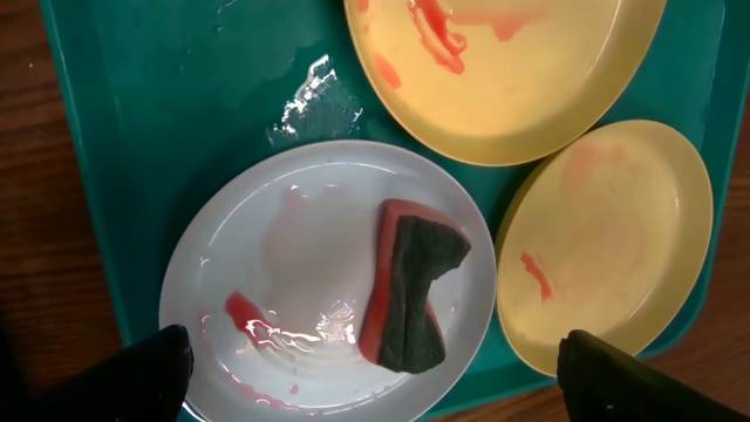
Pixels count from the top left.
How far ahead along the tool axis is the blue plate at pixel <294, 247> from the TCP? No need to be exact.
0.11 m
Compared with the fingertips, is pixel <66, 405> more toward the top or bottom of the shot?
bottom
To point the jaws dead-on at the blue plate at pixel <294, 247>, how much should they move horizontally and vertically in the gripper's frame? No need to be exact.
left: 0.05 m; down: 0.04 m
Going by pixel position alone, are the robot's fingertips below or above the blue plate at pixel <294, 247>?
below
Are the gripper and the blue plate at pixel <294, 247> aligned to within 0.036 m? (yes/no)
no
